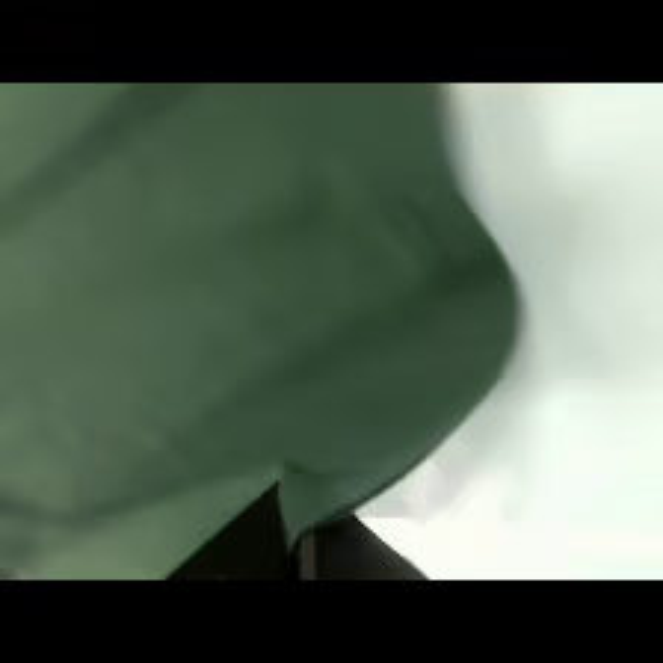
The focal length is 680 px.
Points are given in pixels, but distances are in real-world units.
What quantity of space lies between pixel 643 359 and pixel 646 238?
1.19 inches

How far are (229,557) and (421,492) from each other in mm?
104

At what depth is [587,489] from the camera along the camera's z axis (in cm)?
18.7

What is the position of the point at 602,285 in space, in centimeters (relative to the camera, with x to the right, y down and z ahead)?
(7.7, -2.0, 16.6)

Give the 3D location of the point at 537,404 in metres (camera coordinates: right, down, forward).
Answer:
(0.069, 0.010, 0.187)

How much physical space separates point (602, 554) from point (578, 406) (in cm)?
4.5

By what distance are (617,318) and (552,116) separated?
51 millimetres

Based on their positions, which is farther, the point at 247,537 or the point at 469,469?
the point at 469,469

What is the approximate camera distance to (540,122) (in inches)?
6.24

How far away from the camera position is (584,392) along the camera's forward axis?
7.01 inches

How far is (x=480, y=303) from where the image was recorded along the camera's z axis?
0.186 meters

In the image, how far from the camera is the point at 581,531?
0.193 meters

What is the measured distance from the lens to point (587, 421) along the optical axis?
18.0 centimetres

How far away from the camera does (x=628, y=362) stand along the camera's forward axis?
16.9cm

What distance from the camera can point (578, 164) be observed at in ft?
0.516

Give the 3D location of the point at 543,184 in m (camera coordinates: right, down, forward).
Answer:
(0.062, -0.044, 0.165)

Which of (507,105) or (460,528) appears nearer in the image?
(507,105)

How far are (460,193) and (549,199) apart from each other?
23mm

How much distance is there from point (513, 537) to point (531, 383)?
5.3cm

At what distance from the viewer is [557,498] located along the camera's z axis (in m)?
0.194
